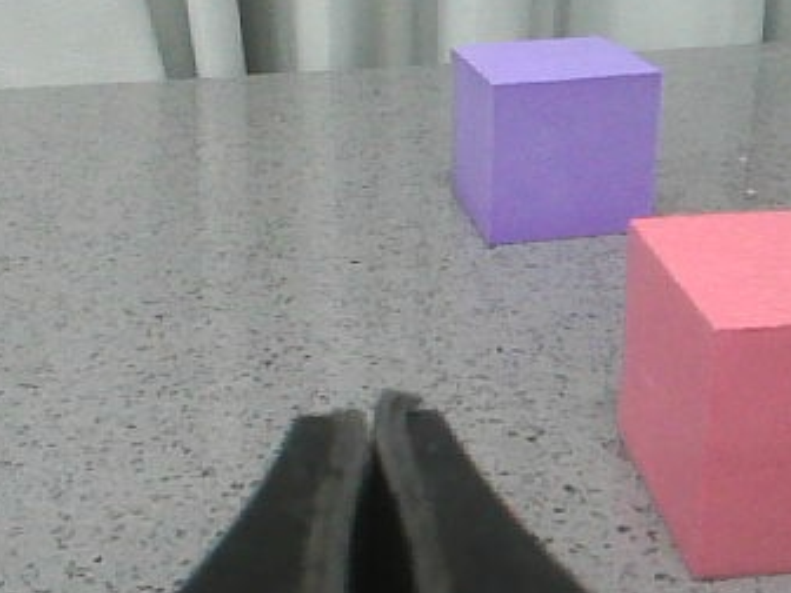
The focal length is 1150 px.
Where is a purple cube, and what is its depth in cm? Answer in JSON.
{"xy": [559, 114], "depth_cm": 39.6}
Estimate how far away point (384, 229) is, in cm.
42.8
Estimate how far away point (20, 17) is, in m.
0.627
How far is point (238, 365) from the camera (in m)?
0.334
